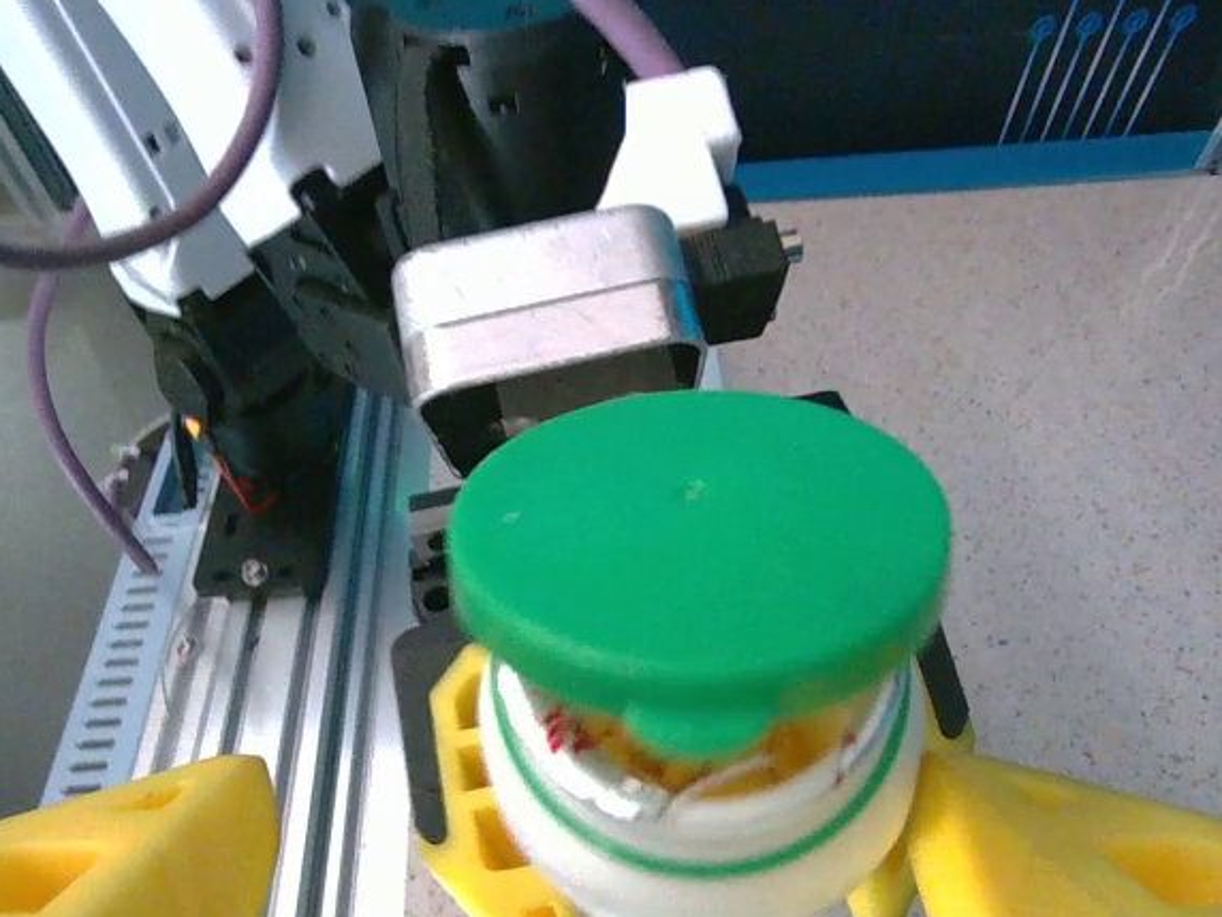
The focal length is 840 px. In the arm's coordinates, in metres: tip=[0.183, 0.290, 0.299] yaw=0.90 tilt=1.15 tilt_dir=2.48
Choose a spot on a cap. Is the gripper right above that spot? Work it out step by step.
Cap: at (701, 537)
Spot straight below the gripper: (590, 796)
Offset right in the image: about 0.009 m
Offset up in the image: about 0.005 m
Image right, in the arm's axes = (cos(yaw), sin(yaw)) = (cos(0.90), sin(0.90)) = (0.622, 0.783)
Image up, in the arm's axes = (-sin(yaw), cos(yaw)) = (-0.783, 0.622)
Move = offset right * image right + offset up * image up = 0.009 * (0.622, 0.783) + 0.005 * (-0.783, 0.622) = (0.002, 0.010) m
New position = tip + move = (0.183, 0.290) + (0.002, 0.010) = (0.185, 0.300) m
Length of the move = sqrt(0.002^2 + 0.010^2) = 0.010 m
Lined up (within 0.02 m)? 0.010 < 0.02, so yes
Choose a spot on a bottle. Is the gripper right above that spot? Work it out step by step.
Bottle: at (703, 862)
Spot straight below the gripper: (590, 796)
Offset right in the image: about 0.010 m
Offset up in the image: about -0.011 m
Image right, in the arm's axes = (cos(yaw), sin(yaw)) = (cos(0.90), sin(0.90)) = (0.622, 0.783)
Image up, in the arm's axes = (-sin(yaw), cos(yaw)) = (-0.783, 0.622)
Move = offset right * image right + offset up * image up = 0.010 * (0.622, 0.783) + (-0.011) * (-0.783, 0.622) = (0.015, 0.001) m
New position = tip + move = (0.183, 0.290) + (0.015, 0.001) = (0.198, 0.291) m
Length of the move = sqrt(0.015^2 + 0.001^2) = 0.015 m
Lined up (within 0.02 m)? 0.015 < 0.02, so yes
